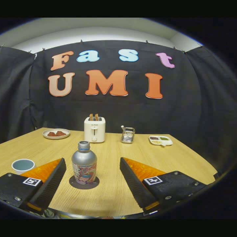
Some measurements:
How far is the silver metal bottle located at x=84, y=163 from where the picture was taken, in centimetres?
24.4 cm
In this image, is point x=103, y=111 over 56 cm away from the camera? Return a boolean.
true
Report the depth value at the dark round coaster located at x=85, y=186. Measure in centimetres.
26.8 cm
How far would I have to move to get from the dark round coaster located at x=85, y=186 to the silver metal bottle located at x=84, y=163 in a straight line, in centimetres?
12.9 cm
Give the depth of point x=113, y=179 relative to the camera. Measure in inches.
13.3 in
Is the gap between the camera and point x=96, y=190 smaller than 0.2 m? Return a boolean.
false
